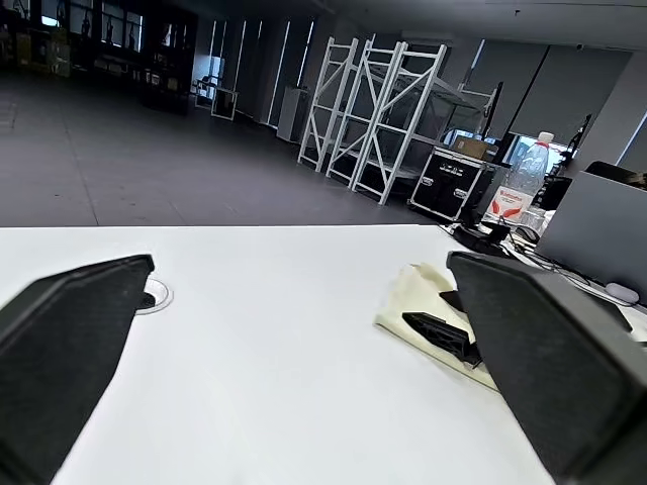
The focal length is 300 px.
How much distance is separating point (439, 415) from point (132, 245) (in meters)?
0.358

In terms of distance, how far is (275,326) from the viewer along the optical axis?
30.5 centimetres

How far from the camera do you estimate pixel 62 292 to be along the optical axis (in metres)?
0.061

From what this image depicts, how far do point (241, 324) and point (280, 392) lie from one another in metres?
0.079

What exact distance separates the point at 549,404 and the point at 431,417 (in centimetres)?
24.7

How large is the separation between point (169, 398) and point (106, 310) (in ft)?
0.548

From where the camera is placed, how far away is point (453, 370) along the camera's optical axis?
0.331 metres

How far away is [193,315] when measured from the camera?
283 mm

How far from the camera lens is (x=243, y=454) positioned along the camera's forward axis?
19.6cm

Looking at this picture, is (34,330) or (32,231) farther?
(32,231)

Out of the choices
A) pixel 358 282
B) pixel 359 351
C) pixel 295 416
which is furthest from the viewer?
pixel 358 282

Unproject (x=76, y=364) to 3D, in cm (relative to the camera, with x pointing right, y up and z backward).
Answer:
(-5.2, -2.3, -6.5)

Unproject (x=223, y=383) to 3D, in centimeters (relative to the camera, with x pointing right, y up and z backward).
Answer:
(-7.4, -9.8, -23.4)

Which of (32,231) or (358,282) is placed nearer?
(32,231)

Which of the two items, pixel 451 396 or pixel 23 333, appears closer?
pixel 23 333

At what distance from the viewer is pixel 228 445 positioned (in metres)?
0.198

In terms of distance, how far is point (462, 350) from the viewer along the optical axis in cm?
33.5

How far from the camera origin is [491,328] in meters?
0.075

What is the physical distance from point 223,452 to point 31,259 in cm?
25.0

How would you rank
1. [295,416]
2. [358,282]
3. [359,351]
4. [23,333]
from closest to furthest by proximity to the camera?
[23,333] → [295,416] → [359,351] → [358,282]

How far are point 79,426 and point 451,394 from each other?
310mm

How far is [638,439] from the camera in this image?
0.040 m

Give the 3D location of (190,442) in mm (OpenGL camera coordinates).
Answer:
(-82, -117, -193)
